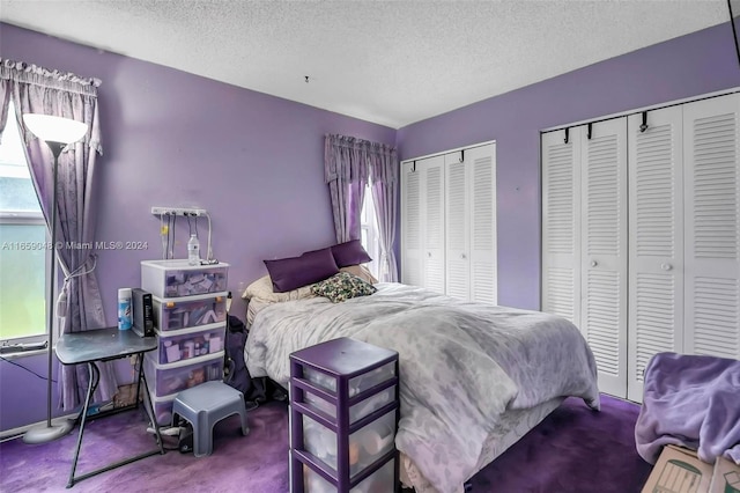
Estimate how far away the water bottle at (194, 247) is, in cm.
260.0
